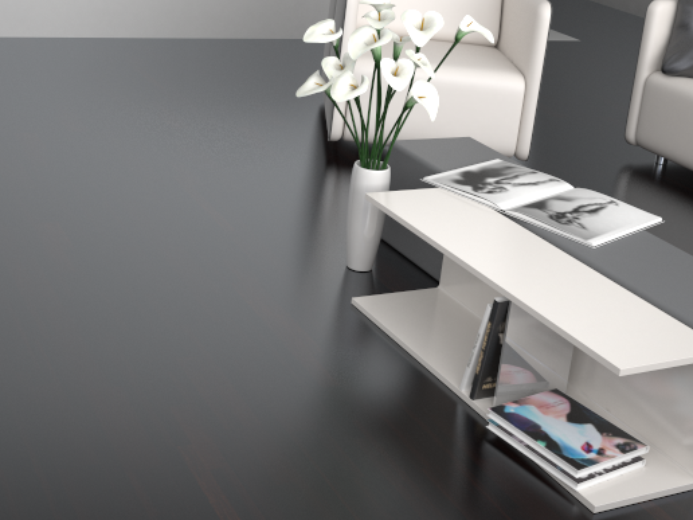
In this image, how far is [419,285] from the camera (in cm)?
343

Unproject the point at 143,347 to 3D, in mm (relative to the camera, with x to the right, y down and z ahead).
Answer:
(-486, 206, 2882)

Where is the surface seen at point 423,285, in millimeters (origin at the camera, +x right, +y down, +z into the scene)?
(217, 68, 3437)

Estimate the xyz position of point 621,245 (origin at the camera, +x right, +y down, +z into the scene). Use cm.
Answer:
(68, -4, 302)

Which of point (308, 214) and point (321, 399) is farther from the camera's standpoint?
point (308, 214)

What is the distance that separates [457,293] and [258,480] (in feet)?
3.46

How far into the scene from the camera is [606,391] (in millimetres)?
2854

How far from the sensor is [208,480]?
2.42m

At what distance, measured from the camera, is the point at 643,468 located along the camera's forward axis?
2.66 meters

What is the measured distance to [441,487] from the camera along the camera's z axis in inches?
99.1

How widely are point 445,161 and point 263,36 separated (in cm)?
291

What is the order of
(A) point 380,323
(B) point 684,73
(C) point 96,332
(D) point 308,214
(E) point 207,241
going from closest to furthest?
(C) point 96,332
(A) point 380,323
(E) point 207,241
(D) point 308,214
(B) point 684,73

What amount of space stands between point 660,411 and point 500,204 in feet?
2.29

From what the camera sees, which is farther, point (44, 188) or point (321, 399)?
point (44, 188)

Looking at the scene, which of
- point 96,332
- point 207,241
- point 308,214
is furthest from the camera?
point 308,214

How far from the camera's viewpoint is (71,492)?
233 centimetres

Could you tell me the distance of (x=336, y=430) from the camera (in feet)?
8.73

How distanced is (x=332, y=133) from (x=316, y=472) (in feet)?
6.85

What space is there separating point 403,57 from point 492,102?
1.21 feet

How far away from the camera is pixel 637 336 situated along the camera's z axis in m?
2.54

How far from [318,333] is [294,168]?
4.22ft

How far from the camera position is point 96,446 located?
97.4 inches

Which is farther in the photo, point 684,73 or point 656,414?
point 684,73
